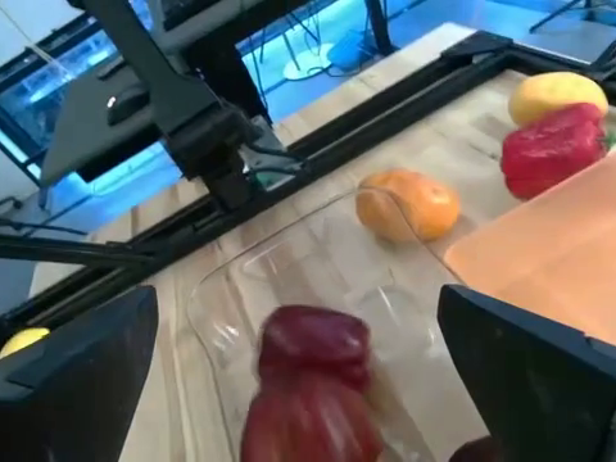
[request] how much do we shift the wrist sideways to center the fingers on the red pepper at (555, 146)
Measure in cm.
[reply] 21.6 cm to the right
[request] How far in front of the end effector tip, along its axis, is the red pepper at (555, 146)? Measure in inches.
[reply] 9.2 in
